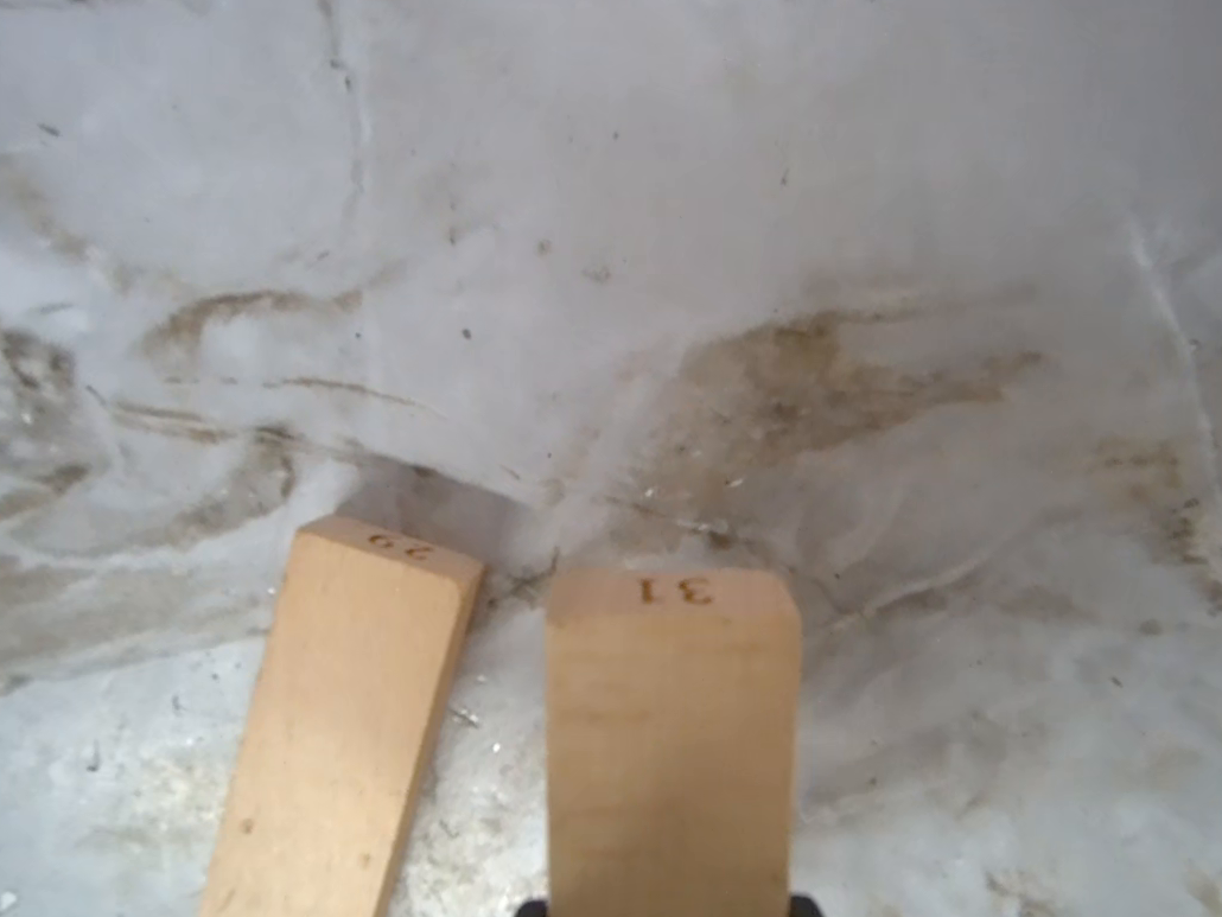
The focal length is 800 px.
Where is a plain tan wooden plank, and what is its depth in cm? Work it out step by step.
Position in the image: (371, 607)
Edge pixels: (234, 772), (408, 820)
Apparent size = √((408 - 234)² + (820 - 772)²) = 180 px
True size ≈ 2.5 cm
Depth = focal length · true size / apparent size = 800 · 2.5 / 180 = 11.1 cm
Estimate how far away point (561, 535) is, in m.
0.126
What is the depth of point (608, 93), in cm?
11.9
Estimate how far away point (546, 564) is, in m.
0.127
